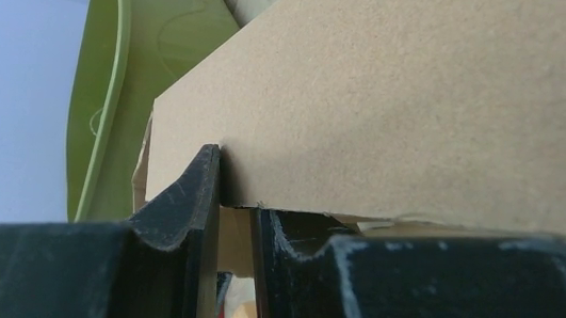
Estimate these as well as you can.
How far must the fingertips go to be at the cardboard near (398, 92)? Answer in a sentence.
The gap is 3.1 in.
